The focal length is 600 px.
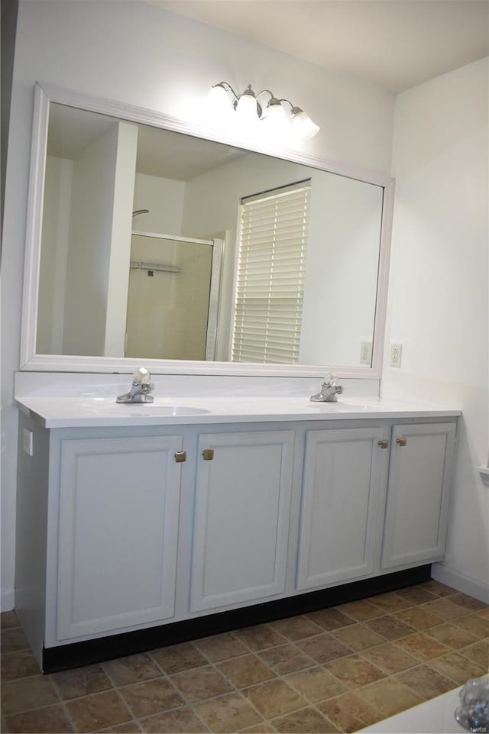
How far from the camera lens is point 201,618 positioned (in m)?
2.12

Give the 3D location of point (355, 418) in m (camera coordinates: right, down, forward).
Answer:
(0.44, 0.21, 2.37)

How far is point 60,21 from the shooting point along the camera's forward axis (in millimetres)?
2137

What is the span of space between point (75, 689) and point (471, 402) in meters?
1.92

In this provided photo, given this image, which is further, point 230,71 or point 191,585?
point 230,71

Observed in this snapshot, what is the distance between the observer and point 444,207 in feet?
9.14

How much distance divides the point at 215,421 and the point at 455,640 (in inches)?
48.6

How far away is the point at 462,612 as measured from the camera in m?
2.47

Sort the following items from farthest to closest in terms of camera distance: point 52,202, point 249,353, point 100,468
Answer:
point 249,353
point 52,202
point 100,468

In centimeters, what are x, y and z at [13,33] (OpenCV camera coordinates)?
(-80, -116, 207)

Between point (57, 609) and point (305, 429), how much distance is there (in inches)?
40.7

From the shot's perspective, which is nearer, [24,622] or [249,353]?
[24,622]

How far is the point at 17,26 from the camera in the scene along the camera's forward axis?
81.2 inches

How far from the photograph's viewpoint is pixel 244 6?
2.30 m

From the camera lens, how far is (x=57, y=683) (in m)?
1.78

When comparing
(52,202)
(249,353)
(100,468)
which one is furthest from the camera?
(249,353)

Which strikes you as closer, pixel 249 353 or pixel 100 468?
pixel 100 468

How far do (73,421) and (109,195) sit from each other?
98cm

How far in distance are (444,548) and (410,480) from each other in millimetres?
424

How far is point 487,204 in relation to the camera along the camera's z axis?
2604 mm

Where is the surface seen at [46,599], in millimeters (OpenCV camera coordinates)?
(-581, 684, 1763)

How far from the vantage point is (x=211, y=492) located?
2.04 m

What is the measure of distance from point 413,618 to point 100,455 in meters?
1.45
